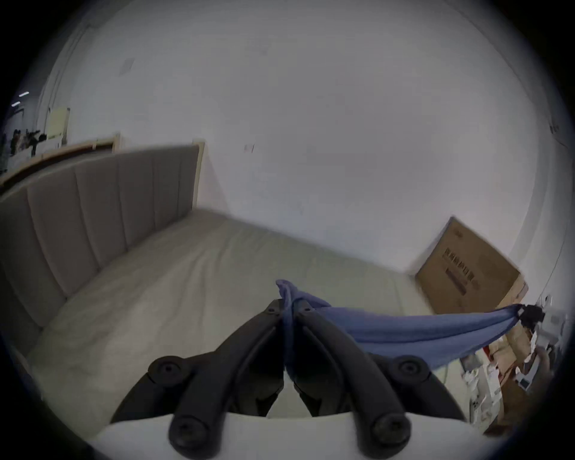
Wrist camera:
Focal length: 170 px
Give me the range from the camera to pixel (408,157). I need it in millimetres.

670 millimetres

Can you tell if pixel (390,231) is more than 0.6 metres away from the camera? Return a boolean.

true

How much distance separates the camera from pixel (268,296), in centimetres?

51.7 centimetres

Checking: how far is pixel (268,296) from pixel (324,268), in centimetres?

33.1 centimetres

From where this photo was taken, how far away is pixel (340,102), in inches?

24.3 inches

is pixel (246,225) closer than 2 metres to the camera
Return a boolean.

true

